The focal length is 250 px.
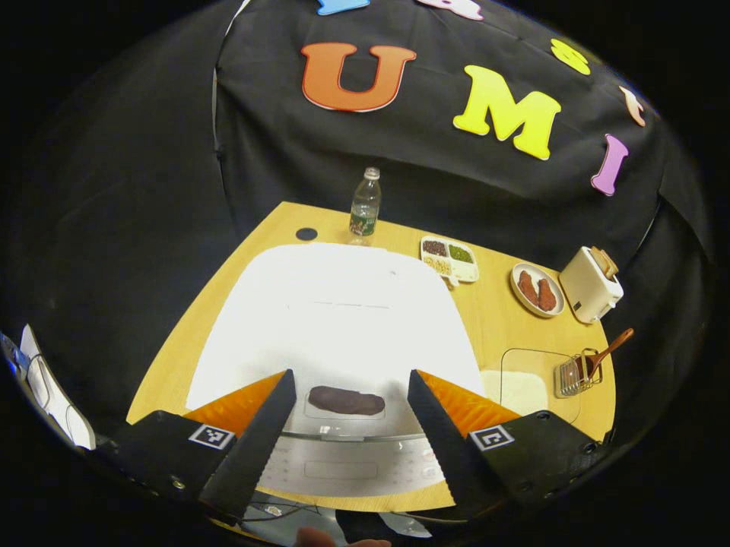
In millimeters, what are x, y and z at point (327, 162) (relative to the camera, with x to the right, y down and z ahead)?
(-107, -365, 627)

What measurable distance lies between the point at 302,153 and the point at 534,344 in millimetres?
813

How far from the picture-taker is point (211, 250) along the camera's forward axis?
0.750m

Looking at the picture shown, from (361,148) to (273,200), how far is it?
34.4 cm

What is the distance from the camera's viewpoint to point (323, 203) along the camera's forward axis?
73.0 cm

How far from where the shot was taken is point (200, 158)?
0.527 meters

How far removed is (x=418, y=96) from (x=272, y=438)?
751mm

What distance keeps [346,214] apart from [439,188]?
0.954ft

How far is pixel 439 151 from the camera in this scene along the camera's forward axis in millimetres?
573

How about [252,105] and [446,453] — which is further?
[252,105]

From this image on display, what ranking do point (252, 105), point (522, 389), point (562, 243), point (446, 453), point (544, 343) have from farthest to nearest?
point (562, 243), point (252, 105), point (544, 343), point (522, 389), point (446, 453)

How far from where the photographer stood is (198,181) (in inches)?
22.33

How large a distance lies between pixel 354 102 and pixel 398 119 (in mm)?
128

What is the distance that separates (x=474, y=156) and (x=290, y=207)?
1.829 feet

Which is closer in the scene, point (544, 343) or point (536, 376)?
point (536, 376)

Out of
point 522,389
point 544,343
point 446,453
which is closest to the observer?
point 446,453

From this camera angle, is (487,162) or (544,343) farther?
(487,162)

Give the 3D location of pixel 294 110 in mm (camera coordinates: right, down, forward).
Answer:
(-193, -516, 509)

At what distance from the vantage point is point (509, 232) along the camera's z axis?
723 mm

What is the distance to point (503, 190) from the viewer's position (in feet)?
2.047

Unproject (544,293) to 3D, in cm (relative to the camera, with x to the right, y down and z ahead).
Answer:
(47.0, 5.8, 50.6)

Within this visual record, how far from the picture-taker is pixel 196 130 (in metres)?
0.451

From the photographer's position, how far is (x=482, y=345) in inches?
15.53
